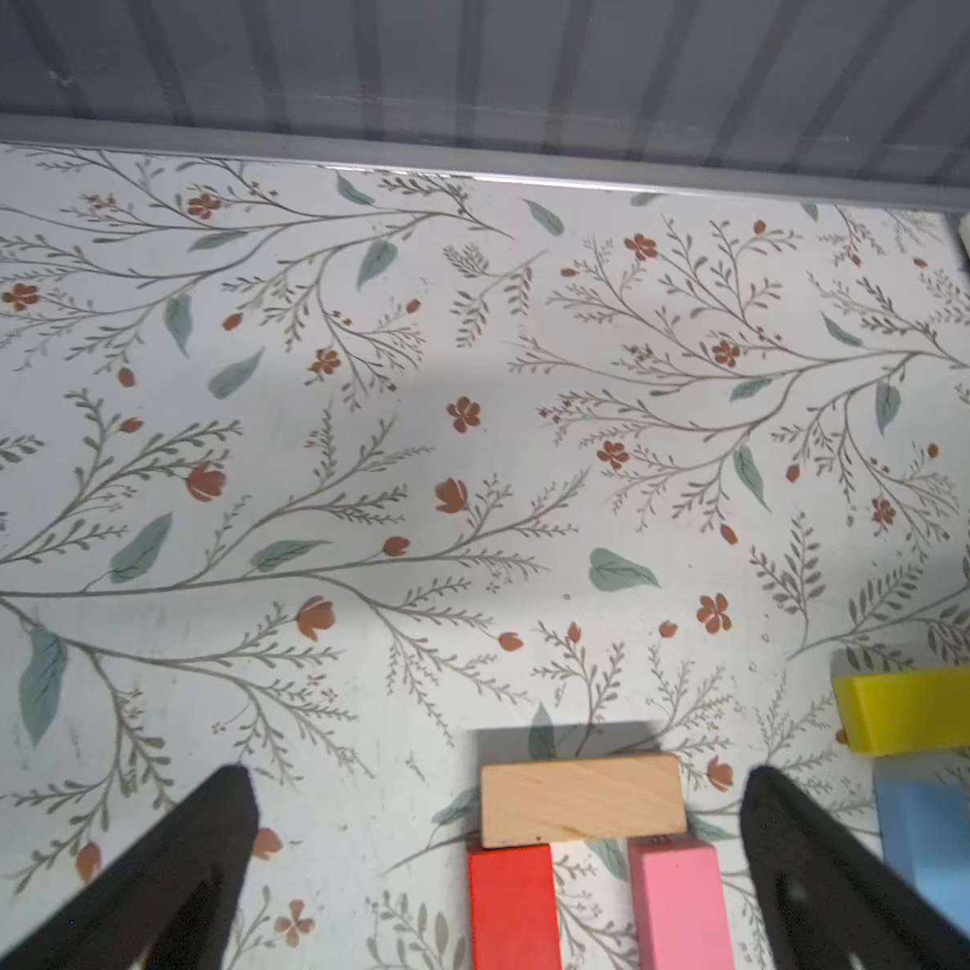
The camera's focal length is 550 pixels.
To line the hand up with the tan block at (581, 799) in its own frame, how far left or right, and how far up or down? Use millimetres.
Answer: right 32 millimetres, then down 98 millimetres
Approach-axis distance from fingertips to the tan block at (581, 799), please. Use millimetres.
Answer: approx. 66 millimetres
